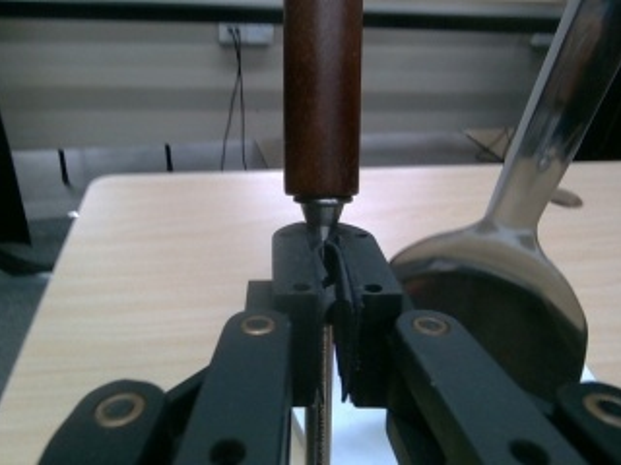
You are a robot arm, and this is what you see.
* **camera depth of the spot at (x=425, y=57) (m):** 1.52
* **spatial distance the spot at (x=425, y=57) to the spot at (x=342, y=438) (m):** 1.52
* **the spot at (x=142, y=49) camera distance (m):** 1.21
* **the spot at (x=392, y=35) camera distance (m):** 1.44
